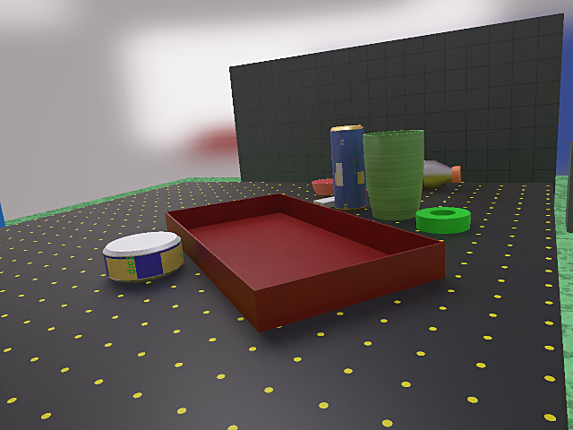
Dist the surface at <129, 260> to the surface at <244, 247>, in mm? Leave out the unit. 146
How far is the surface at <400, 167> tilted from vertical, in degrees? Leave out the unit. 3
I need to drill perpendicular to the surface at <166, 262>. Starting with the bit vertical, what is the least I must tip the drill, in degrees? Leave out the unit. 90
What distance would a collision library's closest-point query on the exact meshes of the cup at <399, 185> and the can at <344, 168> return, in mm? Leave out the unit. 23
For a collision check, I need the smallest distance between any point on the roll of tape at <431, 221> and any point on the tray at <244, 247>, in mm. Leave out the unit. 92
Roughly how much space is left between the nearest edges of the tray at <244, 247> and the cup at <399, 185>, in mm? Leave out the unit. 85
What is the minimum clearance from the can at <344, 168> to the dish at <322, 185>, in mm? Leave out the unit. 101
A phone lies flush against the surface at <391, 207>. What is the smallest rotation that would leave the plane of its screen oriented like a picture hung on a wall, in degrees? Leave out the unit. 9
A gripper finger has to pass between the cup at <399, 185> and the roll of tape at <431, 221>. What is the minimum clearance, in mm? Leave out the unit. 24
